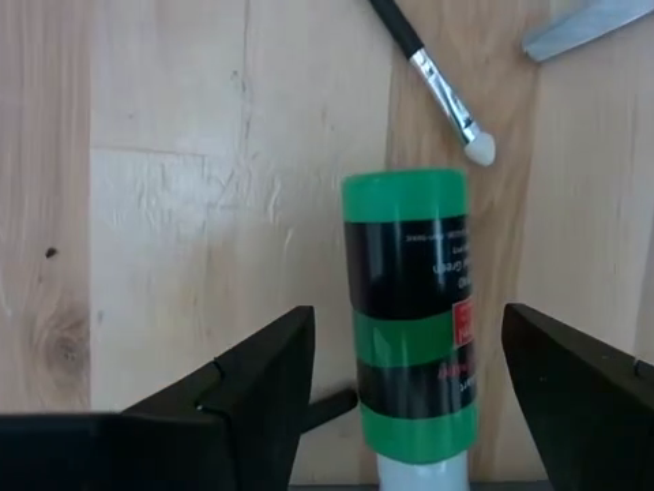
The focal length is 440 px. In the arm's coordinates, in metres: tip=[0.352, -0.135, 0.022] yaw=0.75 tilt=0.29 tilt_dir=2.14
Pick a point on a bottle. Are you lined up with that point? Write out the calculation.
Bottle: at (412, 328)
Where the gripper would land: (416, 326)
Gap right in the picture ≈ -0.001 m
Gap up in the picture ≈ 0.000 m
Picture right, in the arm's axes = (cos(yaw), sin(yaw)) = (cos(0.75), sin(0.75)) = (0.732, 0.682)
Picture up, in the arm's axes = (-sin(yaw), cos(yaw)) = (-0.682, 0.732)
Move = gap right × picture right + gap up × picture up = -0.001 × (0.732, 0.682) + 0.000 × (-0.682, 0.732) = (-0.001, -0.001) m
New position = tip + move = (0.352, -0.135) + (-0.001, -0.001) = (0.351, -0.136) m
Length of the move = √((-0.001)² + (-0.001)²) = 0.001 m
Lined up (within 0.02 m)? 0.001 < 0.02, so yes
